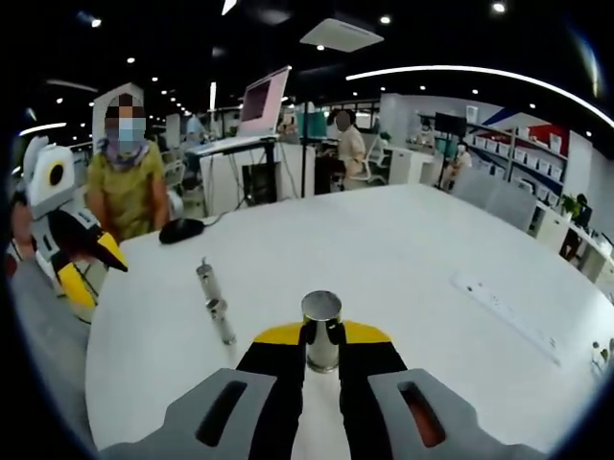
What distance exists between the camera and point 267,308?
0.789 feet

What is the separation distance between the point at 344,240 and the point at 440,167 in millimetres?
3849

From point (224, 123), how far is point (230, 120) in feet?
0.610

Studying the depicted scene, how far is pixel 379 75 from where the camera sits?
157.25 inches

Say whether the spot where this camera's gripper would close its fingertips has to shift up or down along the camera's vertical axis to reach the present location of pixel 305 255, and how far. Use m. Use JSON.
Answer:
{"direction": "up", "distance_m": 0.025}

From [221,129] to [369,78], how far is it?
406.6 centimetres

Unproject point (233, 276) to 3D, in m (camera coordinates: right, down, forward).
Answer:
(-0.128, 0.065, 0.286)

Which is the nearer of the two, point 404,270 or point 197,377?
point 197,377

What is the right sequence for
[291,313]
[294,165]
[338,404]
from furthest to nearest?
1. [294,165]
2. [291,313]
3. [338,404]

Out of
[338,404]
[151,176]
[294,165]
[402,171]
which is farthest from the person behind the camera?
[402,171]

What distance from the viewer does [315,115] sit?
1568mm

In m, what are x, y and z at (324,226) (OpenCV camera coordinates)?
(0.016, -0.016, 0.444)

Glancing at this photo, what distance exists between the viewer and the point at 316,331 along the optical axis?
96 mm

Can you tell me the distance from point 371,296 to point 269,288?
143mm

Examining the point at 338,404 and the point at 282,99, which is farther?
the point at 282,99

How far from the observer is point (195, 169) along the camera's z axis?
2.542 metres

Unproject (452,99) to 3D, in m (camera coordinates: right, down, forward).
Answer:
(3.371, -3.375, 3.386)

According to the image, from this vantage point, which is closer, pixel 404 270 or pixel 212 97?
pixel 404 270

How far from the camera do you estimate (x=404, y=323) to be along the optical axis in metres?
0.221

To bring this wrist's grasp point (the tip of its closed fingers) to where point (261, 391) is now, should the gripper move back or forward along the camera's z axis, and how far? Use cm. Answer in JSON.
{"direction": "back", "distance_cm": 7.9}

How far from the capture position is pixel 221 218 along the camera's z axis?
457 millimetres

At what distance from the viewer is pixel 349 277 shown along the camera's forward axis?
30.0cm

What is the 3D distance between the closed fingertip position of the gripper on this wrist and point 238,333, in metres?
0.132

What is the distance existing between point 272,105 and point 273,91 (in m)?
0.058

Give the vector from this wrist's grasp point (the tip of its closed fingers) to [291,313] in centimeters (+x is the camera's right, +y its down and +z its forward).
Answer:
(-3.6, 3.6, 10.9)

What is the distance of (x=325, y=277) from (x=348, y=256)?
0.070m

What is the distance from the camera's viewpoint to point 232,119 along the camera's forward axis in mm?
4159
